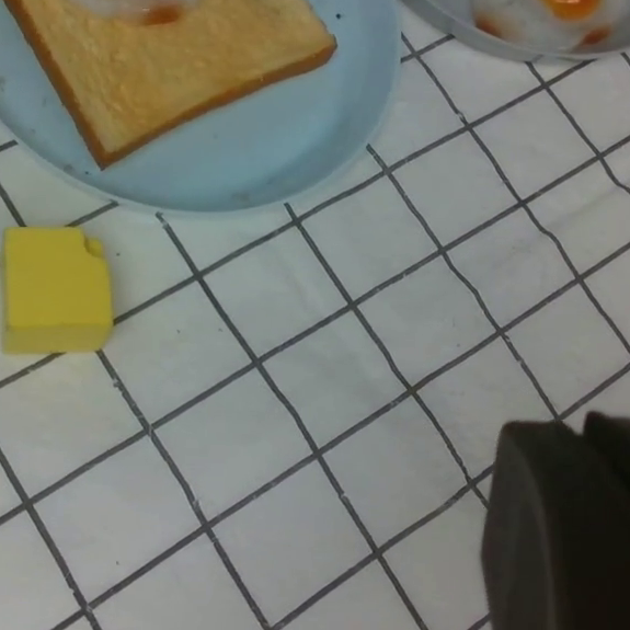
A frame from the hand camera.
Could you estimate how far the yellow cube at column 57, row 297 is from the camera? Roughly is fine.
around 32cm

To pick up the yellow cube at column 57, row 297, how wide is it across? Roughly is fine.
around 3cm

